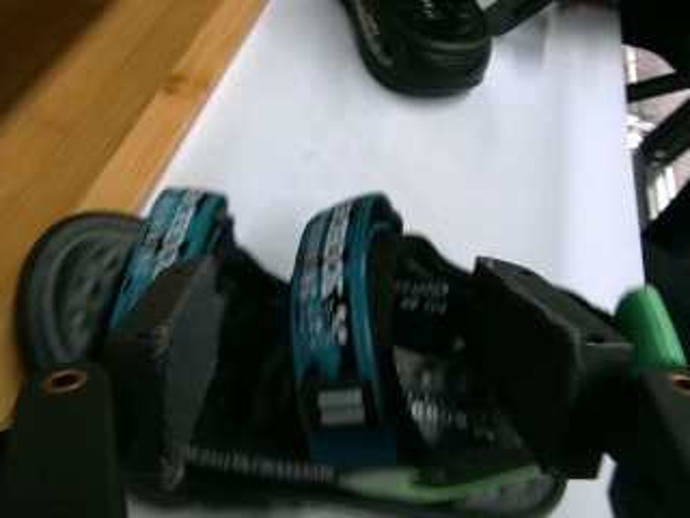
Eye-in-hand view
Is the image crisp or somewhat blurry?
Somewhat blurry

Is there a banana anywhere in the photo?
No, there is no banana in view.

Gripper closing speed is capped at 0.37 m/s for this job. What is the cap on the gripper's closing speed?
0.37 m/s

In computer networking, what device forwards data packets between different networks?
A router

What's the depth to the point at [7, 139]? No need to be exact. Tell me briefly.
About 19 cm from the camera.

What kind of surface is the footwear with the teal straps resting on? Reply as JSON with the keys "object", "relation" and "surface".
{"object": "sandal with teal straps", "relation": "on", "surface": "white tabletop"}

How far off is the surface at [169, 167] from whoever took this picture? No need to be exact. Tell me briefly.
I'd estimate 21 cm.

